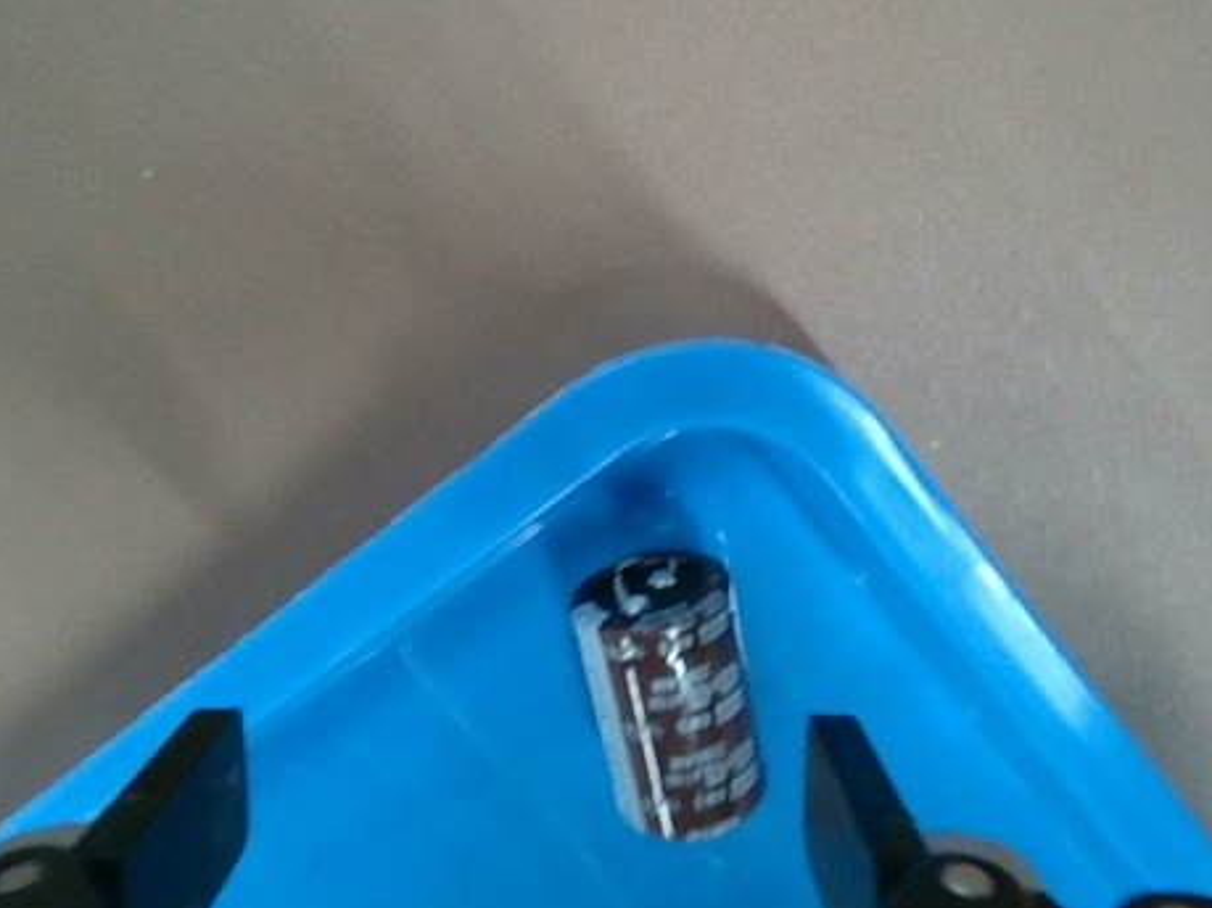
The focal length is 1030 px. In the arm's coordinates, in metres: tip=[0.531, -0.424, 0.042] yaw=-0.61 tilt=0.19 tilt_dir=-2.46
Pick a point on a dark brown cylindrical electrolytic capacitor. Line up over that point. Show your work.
Dark brown cylindrical electrolytic capacitor: at (653, 616)
Going straight down, the gripper lands at: (549, 635)
Error right in the picture ≈ 0.020 m
Error up in the picture ≈ 0.018 m
Picture right, in the arm's axes = (cos(yaw), sin(yaw)) = (cos(-0.61), sin(-0.61)) = (0.820, -0.573)
Picture up, in the arm's axes = (-sin(yaw), cos(yaw)) = (0.573, 0.820)
Move = error right × picture right + error up × picture up = 0.020 × (0.820, -0.573) + 0.018 × (0.573, 0.820) = (0.027, 0.003) m
New position = tip + move = (0.531, -0.424) + (0.027, 0.003) = (0.558, -0.421) m
Distance to move = √(0.027² + 0.003²) = 0.027 m
Lined up before moving (within 0.02 m)? 0.027 ≥ 0.02, so no
